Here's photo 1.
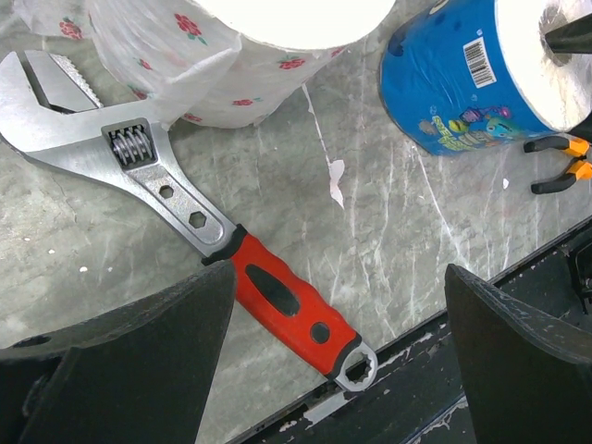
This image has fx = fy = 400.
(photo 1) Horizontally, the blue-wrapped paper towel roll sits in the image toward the right.
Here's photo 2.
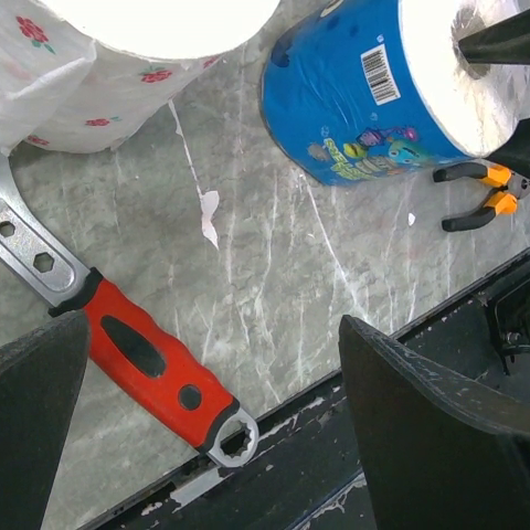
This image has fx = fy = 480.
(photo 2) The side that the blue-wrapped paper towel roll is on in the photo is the right.
